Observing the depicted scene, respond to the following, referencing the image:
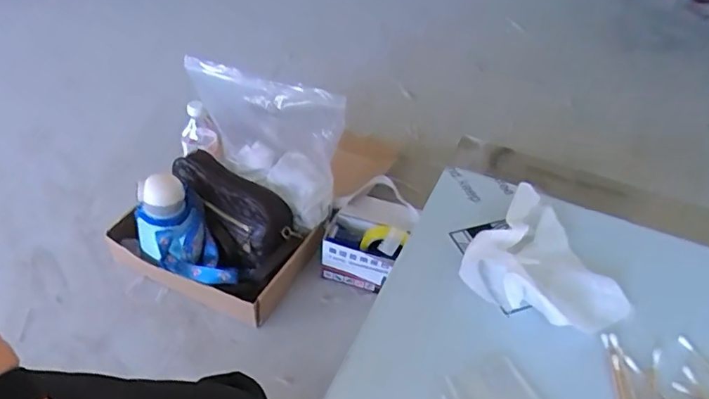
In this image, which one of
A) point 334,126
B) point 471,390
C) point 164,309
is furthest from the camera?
point 164,309

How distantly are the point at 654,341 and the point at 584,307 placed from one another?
5.3 centimetres

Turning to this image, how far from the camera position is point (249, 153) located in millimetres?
1010

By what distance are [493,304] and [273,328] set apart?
1.869 feet

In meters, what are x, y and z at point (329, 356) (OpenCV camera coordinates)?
(-0.041, 0.261, 0.900)

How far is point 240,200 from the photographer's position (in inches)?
36.65

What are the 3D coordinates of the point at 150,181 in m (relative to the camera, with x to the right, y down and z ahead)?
(-0.334, -0.029, 0.889)

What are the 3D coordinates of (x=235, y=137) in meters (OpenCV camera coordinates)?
(-0.219, -0.113, 0.992)

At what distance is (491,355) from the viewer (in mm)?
384

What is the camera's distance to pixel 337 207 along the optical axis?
106.2cm

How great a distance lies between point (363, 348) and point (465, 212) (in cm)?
17.6

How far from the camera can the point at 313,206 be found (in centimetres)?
99.3

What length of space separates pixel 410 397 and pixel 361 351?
1.79 inches

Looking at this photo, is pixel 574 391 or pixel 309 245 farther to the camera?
pixel 309 245

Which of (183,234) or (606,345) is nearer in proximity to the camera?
(606,345)

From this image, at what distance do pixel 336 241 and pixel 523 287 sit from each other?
1.867 ft

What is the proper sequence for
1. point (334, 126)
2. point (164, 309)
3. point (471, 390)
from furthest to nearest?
point (164, 309)
point (334, 126)
point (471, 390)

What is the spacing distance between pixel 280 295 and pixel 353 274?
0.136 meters

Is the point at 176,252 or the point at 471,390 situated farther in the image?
the point at 176,252

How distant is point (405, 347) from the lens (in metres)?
0.380

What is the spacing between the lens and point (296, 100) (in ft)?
2.827

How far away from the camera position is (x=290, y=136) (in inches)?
36.35

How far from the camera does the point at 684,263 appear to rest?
0.456 m
